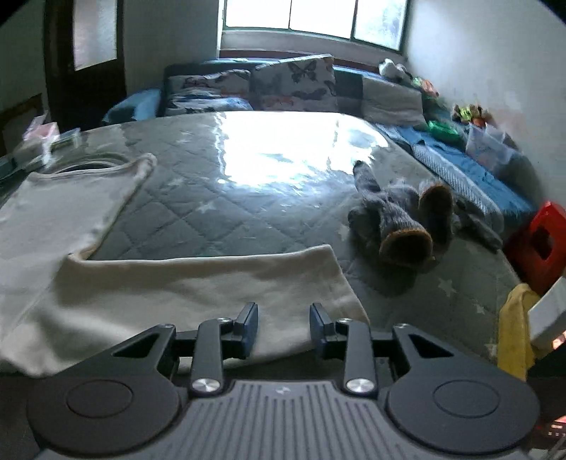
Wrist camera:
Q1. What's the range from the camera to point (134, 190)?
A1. Around 271 mm.

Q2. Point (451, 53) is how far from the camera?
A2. Somewhere near 1587 mm.

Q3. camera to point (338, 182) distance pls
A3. Estimated at 315 mm.

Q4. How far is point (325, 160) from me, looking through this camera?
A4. Point (325, 160) sits about 363 mm away.

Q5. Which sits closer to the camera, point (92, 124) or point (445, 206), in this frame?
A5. Point (445, 206) is nearer the lens.

